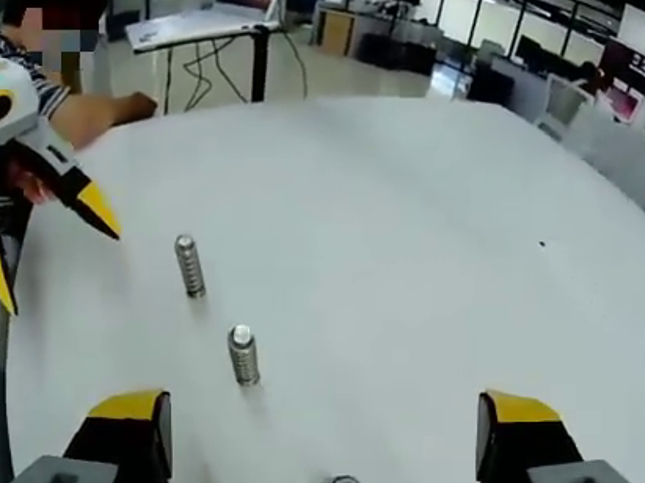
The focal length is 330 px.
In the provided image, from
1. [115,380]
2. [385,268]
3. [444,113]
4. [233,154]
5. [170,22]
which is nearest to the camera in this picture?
[115,380]

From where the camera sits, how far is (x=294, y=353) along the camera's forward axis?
0.739 feet

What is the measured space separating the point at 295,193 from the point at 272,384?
0.737 feet

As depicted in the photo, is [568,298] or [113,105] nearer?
[568,298]

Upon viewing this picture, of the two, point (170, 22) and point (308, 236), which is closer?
point (308, 236)

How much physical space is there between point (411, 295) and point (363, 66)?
455.2 centimetres

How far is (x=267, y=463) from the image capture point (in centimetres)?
16.4

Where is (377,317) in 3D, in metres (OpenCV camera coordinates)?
(0.044, 0.060, 0.258)

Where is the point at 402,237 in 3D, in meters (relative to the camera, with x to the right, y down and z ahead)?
(0.083, -0.004, 0.339)

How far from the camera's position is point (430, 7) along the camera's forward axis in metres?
4.030

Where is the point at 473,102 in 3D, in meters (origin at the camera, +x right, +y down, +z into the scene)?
(0.459, -0.425, 0.879)

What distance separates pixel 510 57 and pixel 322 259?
5.143 m

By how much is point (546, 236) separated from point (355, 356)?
349mm

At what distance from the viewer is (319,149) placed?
46.3cm

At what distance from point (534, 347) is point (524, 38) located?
17.308ft

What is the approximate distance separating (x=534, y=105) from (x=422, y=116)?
3.689 metres

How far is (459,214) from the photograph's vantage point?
393 millimetres

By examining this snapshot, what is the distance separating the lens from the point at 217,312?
24.2 cm

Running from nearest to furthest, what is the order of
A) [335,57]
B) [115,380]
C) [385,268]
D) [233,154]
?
[115,380]
[385,268]
[233,154]
[335,57]

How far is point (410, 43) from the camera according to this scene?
13.494 feet

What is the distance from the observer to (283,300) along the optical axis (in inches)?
10.21

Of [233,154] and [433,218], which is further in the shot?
[233,154]

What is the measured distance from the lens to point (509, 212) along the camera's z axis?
420mm
